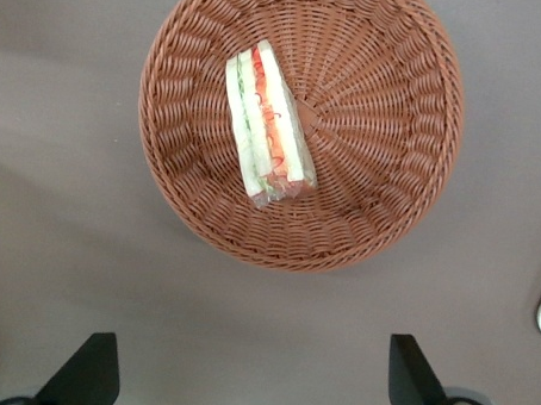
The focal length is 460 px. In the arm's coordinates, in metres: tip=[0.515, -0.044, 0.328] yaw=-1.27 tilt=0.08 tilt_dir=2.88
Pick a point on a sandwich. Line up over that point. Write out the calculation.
Sandwich: at (267, 128)
Going straight down, the gripper lands at: (285, 197)
Error right in the image: about -0.016 m
Error up in the image: about 0.052 m
Image right, in the arm's axes = (cos(yaw), sin(yaw)) = (cos(-1.27), sin(-1.27)) = (0.296, -0.955)
Image up, in the arm's axes = (-sin(yaw), cos(yaw)) = (0.955, 0.296)
Move = error right * image right + error up * image up = -0.016 * (0.296, -0.955) + 0.052 * (0.955, 0.296) = (0.045, 0.031) m
Goal = tip + move = (0.515, -0.044) + (0.045, 0.031) = (0.560, -0.013) m
Distance to move = sqrt(0.045^2 + 0.031^2) = 0.055 m
Already lined up (within 0.02 m)? 0.055 >= 0.02, so no
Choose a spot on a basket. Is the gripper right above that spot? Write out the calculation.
Basket: at (384, 56)
Going straight down, the gripper lands at: (285, 197)
Error right in the image: about 0.089 m
Error up in the image: about 0.112 m
Image right, in the arm's axes = (cos(yaw), sin(yaw)) = (cos(-1.27), sin(-1.27)) = (0.296, -0.955)
Image up, in the arm's axes = (-sin(yaw), cos(yaw)) = (0.955, 0.296)
Move = error right * image right + error up * image up = 0.089 * (0.296, -0.955) + 0.112 * (0.955, 0.296) = (0.133, -0.052) m
Goal = tip + move = (0.515, -0.044) + (0.133, -0.052) = (0.648, -0.096) m
Distance to move = sqrt(0.133^2 + (-0.052)^2) = 0.143 m
Lined up (within 0.02 m)? 0.143 >= 0.02, so no
